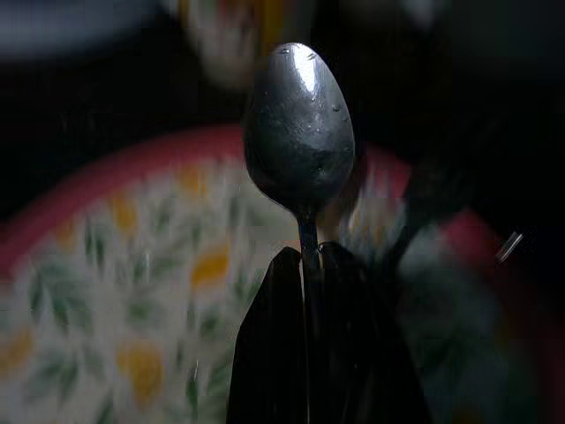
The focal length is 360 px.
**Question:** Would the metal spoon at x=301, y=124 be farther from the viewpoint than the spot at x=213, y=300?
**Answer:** No.

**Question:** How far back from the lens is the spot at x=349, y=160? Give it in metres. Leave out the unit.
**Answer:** 0.12

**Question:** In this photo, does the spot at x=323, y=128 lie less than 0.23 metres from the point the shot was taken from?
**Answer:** Yes.

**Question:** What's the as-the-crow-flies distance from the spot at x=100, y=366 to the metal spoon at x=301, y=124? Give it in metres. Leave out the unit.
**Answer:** 0.11

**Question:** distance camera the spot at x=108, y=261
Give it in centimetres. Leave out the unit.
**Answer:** 15

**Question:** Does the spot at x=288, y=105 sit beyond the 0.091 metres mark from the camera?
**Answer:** Yes.

